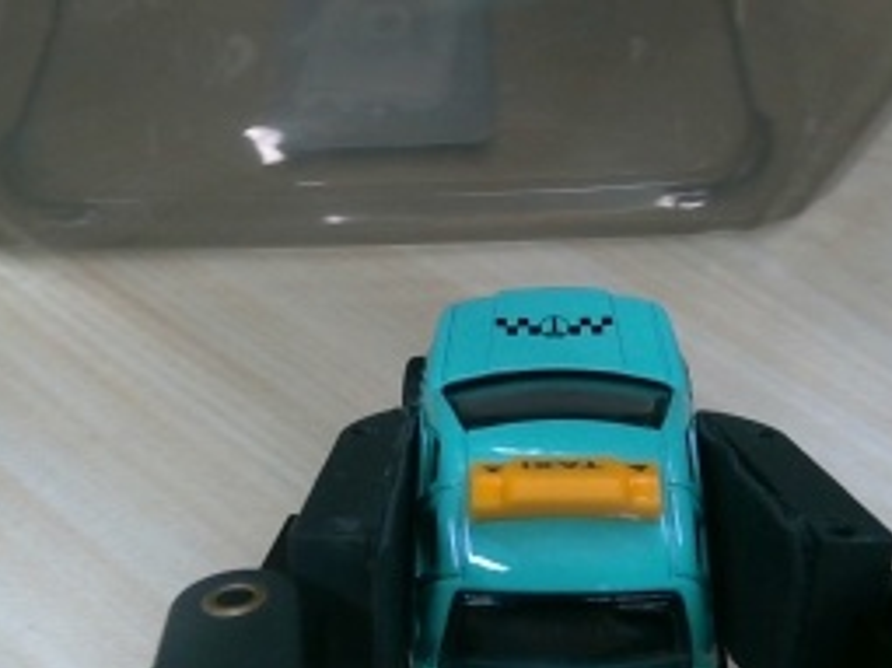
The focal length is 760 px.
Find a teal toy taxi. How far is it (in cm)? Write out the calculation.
Position in the image: (564, 645)
Opposite edges: (417, 541), (693, 528)
Size in pixels = sqrt((693 - 417)**2 + (541 - 528)**2) = 276 px
Actual size ~ 2.9 cm
Distance from the camera = focal length * actual size / size in pixels = 760 * 2.9 / 276 = 8.0 cm
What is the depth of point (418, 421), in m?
0.094
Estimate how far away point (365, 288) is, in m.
0.159
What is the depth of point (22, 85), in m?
0.181
